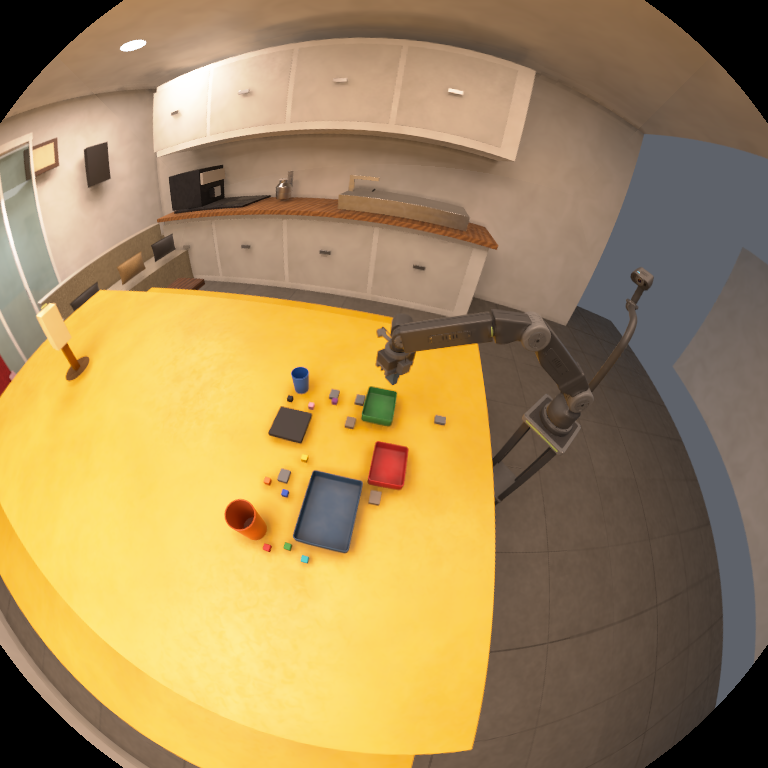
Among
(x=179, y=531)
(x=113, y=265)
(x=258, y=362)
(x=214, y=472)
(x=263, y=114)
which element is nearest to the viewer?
(x=179, y=531)

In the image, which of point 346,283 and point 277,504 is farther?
point 346,283

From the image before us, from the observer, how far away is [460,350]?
1.229m

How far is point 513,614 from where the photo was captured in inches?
41.11

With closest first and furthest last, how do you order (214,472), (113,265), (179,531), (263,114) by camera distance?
1. (179,531)
2. (214,472)
3. (263,114)
4. (113,265)

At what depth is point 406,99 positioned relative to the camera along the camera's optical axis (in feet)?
4.661

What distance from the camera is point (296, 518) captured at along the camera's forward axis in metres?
0.650

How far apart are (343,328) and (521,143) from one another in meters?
2.864

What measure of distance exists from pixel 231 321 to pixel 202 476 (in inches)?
30.80

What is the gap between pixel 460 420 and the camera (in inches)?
37.45

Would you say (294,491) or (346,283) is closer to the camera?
(294,491)

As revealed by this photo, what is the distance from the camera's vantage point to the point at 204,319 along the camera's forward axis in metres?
1.163

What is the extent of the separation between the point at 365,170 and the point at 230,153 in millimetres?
1802

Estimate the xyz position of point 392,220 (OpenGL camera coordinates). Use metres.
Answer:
(0.075, 1.446, -2.185)

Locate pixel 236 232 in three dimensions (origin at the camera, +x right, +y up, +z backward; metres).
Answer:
(-1.624, 1.668, -2.469)

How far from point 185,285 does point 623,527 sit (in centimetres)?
429.8

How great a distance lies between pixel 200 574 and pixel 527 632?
63.29 inches

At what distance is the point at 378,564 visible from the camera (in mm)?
597

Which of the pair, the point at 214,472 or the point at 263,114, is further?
the point at 263,114

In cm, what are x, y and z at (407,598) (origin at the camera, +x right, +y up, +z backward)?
(5.7, -52.3, -54.1)

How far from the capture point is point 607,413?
2236 millimetres

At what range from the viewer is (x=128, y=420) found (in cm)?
72.4

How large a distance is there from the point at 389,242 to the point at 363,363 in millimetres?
1852
